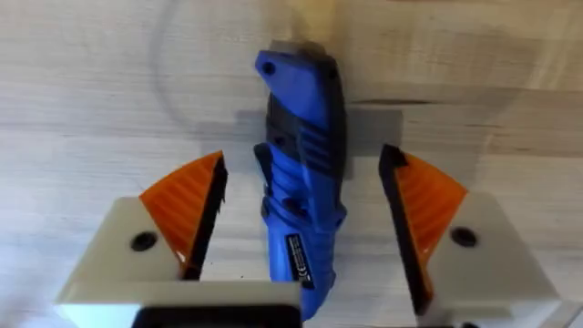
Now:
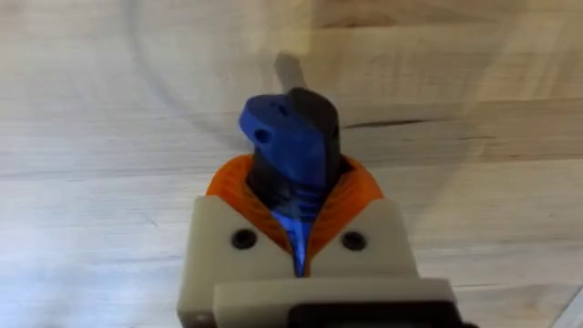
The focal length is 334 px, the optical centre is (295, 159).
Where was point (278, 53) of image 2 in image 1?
[291, 16]
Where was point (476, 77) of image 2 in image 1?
[485, 61]
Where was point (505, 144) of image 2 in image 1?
[509, 136]
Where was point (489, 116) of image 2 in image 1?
[496, 103]
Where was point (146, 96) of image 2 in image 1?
[154, 50]
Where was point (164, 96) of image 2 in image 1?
[172, 52]
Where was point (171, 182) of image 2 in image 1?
[168, 147]
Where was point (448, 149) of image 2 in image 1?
[452, 137]
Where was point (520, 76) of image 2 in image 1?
[529, 63]
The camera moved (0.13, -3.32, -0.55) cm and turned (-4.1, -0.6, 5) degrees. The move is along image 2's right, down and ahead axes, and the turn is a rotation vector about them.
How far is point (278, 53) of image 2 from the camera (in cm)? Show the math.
In image 1: (291, 16)
Lens distortion: small
Corrected for the turn = (291, 16) rotated by (4.1, 0.6, -5) degrees = (280, -12)
Parallax in y = -12 − 53 = -65 px
Pixels from centre = -12 − 159 = -171 px
Depth = (focal length × move down − pixels from centre × move ahead) ÷ parallax = (334 × (-3.32) − (-171) × (-0.55)) ÷ (-65) = (-1108.88 − 94.05) ÷ (-65) = -1202.93 ÷ (-65) = 18.5 cm
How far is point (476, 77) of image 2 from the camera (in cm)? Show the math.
In image 1: (485, 61)
Lens distortion: small
Corrected for the turn = (485, 61) rotated by (4.1, 0.6, -5) degrees = (484, 17)
Parallax in y = 17 − 77 = -60 px
Pixels from centre = 17 − 159 = -142 px
Depth = (focal length × move down − pixels from centre × move ahead) ÷ parallax = (334 × (-3.32) − (-142) × (-0.55)) ÷ (-60) = (-1108.88 − 78.1) ÷ (-60) = -1186.98 ÷ (-60) = 19.8 cm
